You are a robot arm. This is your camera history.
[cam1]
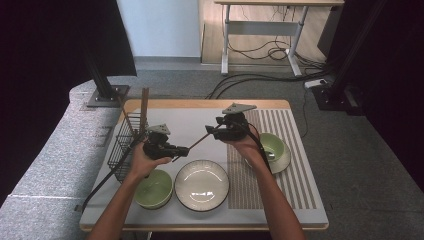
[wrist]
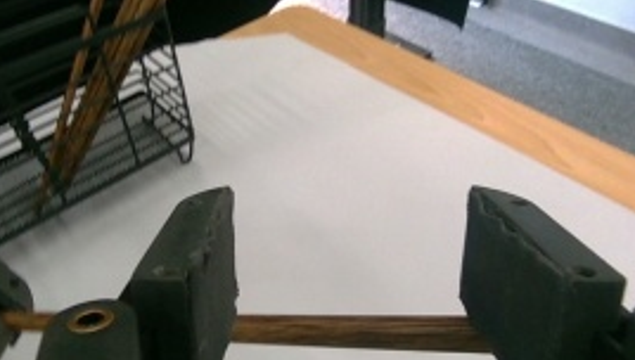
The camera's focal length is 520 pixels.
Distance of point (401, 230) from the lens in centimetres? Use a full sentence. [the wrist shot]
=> The estimated depth of point (401, 230) from the camera is 34.5 cm.
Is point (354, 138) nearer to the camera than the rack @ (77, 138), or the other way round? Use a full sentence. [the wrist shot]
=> Of the rack @ (77, 138) and point (354, 138), the shallower in depth is the rack @ (77, 138).
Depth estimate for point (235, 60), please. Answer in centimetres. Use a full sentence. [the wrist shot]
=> The camera is separated from point (235, 60) by 50.6 cm.
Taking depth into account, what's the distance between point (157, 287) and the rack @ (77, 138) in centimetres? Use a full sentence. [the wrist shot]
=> A string stretched from point (157, 287) to the rack @ (77, 138) would measure 29.6 cm.
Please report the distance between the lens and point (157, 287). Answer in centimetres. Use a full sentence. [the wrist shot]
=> Along the camera's viewing axis, point (157, 287) is 7.0 cm out.
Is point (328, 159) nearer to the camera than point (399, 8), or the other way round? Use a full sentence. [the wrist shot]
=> For point (399, 8) versus point (328, 159), closer to the camera is point (328, 159).
